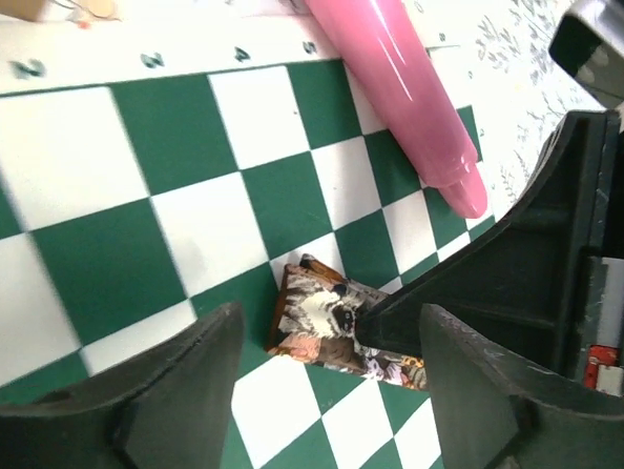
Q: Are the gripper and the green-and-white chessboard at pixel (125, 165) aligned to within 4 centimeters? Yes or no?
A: no
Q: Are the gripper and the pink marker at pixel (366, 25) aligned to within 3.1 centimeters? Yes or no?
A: no
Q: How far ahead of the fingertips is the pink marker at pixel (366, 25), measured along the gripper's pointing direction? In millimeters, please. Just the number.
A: 112
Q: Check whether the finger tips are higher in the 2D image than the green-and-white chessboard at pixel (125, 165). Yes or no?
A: no
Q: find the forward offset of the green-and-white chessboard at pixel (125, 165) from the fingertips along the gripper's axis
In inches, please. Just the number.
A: 1.3
